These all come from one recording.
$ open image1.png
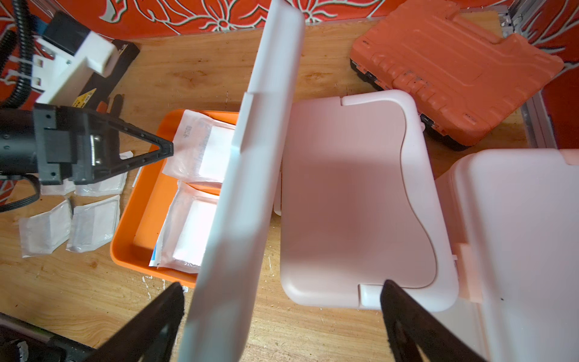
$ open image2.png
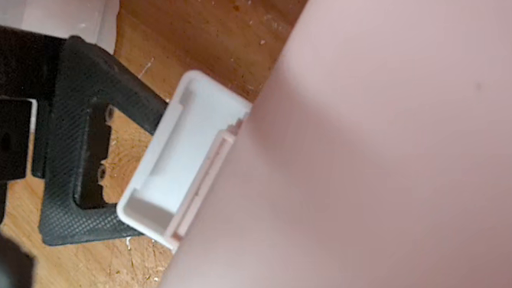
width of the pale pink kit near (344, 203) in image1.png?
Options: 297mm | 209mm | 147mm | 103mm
147mm
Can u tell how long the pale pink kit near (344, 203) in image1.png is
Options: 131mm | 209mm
209mm
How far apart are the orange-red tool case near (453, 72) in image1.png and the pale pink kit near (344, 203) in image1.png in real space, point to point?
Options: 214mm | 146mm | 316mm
316mm
